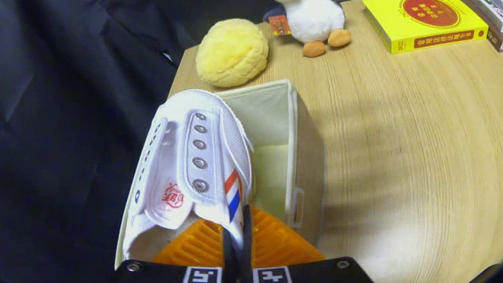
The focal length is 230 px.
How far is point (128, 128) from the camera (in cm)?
92.9
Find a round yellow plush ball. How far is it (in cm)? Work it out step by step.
Position in the image: (231, 58)
Edge pixels: (197, 53), (267, 53)
Apparent span = 267 − 197 = 70 px
True span ≈ 14.2 cm
Depth = focal length × true span ÷ apparent span = 230 × 14.2 ÷ 70 = 46.7 cm
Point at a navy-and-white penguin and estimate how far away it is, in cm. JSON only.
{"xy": [315, 16], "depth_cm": 38.0}
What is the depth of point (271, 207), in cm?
30.7
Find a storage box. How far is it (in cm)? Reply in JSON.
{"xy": [268, 106], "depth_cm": 25.8}
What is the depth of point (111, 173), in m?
0.76
